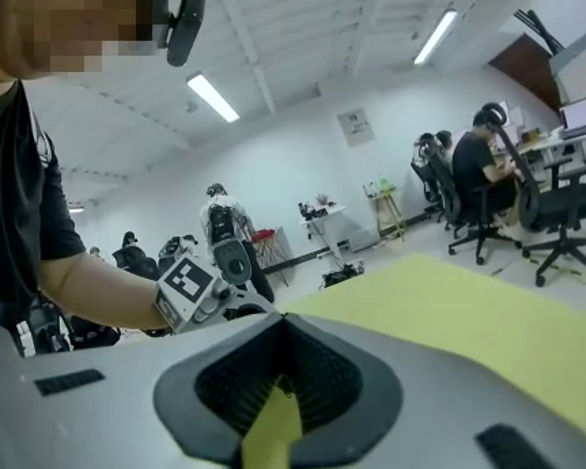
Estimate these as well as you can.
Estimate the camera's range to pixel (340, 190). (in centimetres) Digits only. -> 342
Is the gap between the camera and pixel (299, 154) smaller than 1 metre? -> nope
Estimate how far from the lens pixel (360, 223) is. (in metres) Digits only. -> 3.45
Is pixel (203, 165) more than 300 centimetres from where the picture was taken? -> yep
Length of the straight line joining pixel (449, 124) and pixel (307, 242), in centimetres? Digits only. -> 353
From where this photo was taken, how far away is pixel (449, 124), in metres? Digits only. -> 3.00
